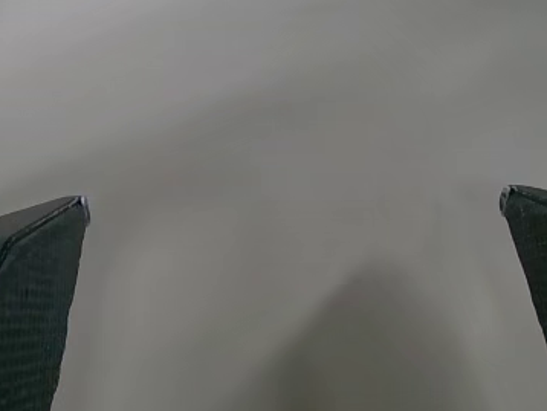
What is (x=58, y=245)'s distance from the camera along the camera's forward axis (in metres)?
0.09

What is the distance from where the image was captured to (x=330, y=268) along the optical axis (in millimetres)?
117

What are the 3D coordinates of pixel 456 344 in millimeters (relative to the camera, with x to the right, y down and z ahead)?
(31, 23, 103)

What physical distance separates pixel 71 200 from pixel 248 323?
0.04 metres

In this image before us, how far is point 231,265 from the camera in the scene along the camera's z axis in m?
0.12

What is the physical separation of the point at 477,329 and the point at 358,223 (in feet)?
0.10

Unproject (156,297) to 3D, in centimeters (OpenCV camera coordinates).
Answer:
(-2.2, 1.7, 11.2)

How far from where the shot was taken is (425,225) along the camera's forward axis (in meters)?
0.12

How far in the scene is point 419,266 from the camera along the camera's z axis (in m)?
0.12

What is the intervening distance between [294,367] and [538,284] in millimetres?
42

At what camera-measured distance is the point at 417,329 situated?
0.349 feet

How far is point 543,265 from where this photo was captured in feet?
0.30

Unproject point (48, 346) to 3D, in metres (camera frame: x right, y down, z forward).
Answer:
(-0.032, 0.020, 0.085)

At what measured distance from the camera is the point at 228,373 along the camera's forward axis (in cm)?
10.2

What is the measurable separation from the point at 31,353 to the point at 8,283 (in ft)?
0.04

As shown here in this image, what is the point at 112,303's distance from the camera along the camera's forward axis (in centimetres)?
11.0

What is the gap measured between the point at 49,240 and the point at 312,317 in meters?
0.05
